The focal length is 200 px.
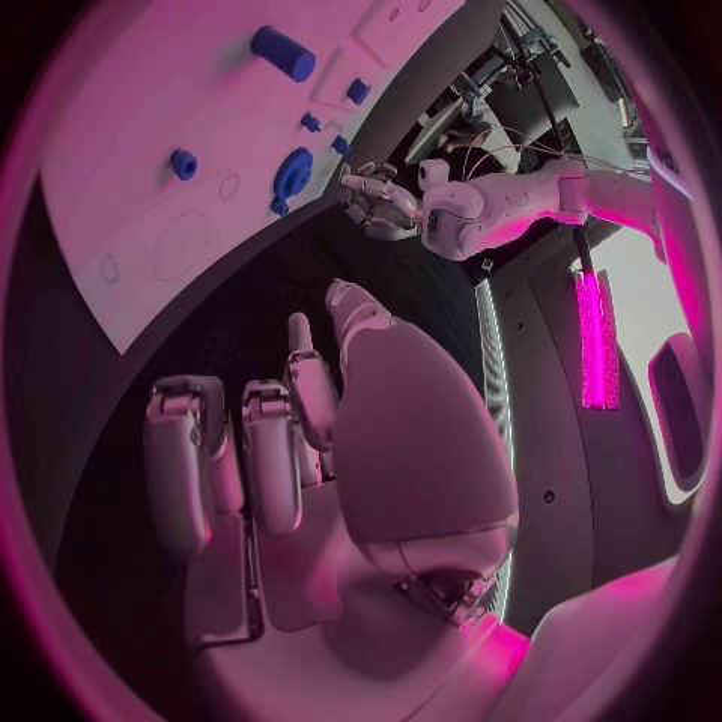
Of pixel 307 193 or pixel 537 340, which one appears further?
pixel 537 340

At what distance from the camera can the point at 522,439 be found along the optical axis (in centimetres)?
110.6

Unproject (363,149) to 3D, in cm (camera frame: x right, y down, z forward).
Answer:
(1.5, -38.2, 36.0)

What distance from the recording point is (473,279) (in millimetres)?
2556

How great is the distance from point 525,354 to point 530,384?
27.0 centimetres

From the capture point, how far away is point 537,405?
3.677ft

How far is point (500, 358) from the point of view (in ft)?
5.335

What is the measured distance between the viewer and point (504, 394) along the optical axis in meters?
1.403

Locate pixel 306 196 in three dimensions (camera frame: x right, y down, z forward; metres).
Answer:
(-0.090, -0.237, 0.310)

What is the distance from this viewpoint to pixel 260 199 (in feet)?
0.660

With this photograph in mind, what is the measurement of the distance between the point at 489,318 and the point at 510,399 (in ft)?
3.165

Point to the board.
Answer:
(151,152)

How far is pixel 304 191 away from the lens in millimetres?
290

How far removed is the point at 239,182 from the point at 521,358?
2014mm

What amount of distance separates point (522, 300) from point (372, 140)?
218.7 centimetres

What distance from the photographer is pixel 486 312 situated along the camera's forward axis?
2.099m

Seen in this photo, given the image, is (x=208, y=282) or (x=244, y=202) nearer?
(x=244, y=202)
